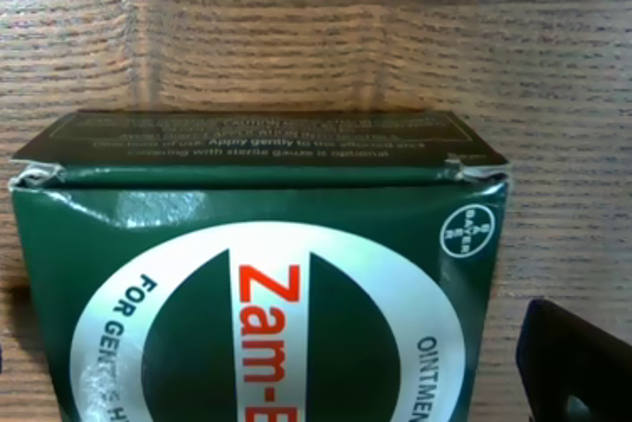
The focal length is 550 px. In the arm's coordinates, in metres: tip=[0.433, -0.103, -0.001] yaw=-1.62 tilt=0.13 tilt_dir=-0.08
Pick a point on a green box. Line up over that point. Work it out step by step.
Green box: at (261, 284)
Spot straight below the gripper: (259, 327)
Error right in the picture ~ 0.001 m
Error up in the picture ~ 0.020 m
Picture right, in the arm's axes = (cos(yaw), sin(yaw)) = (cos(-1.62), sin(-1.62)) = (-0.049, -0.999)
Picture up, in the arm's axes = (-sin(yaw), cos(yaw)) = (0.999, -0.049)
Move = error right * picture right + error up * picture up = 0.001 * (-0.049, -0.999) + 0.020 * (0.999, -0.049) = (0.020, -0.002) m
Target = tip + move = (0.433, -0.103) + (0.020, -0.002) = (0.453, -0.105) m
Distance to move = sqrt(0.020**2 + (-0.002)**2) = 0.02010 m
Lined up to begin with (within 0.02 m)? 0.02010 >= 0.02, so no
